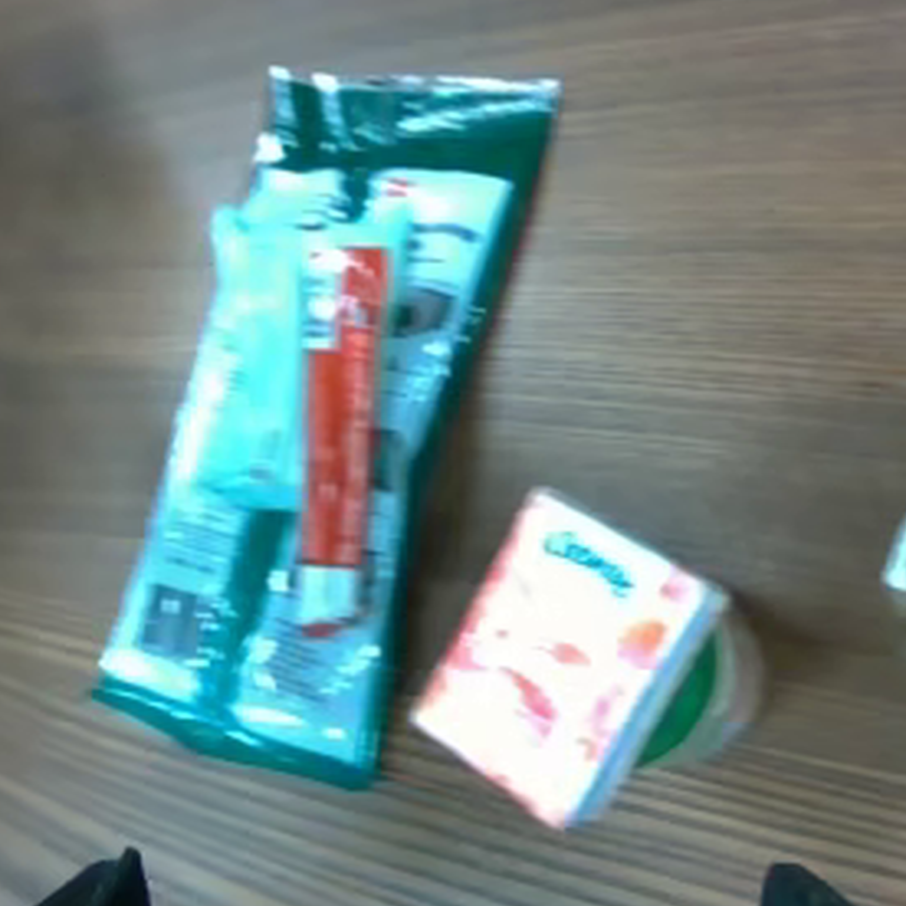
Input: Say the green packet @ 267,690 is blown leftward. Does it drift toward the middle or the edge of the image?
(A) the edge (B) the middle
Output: A
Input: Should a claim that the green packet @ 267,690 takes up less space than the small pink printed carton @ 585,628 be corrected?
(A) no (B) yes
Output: B
